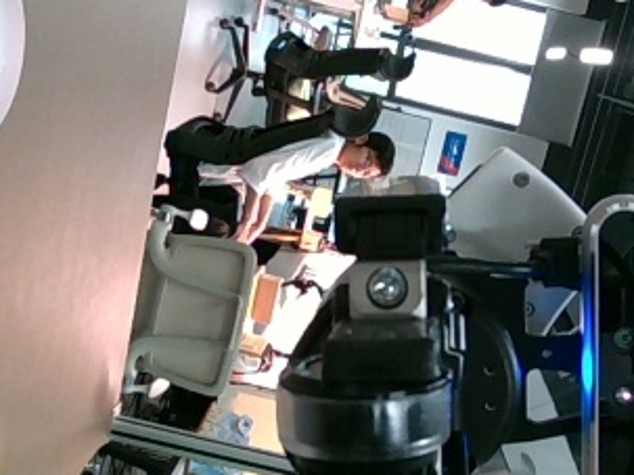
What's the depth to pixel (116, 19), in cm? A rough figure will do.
About 122 cm
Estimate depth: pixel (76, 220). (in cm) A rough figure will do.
About 124 cm
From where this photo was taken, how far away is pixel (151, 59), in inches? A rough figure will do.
About 56 in
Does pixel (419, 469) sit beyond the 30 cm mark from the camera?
Nope
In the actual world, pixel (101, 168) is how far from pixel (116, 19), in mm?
About 226 mm
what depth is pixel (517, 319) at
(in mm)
About 293 mm
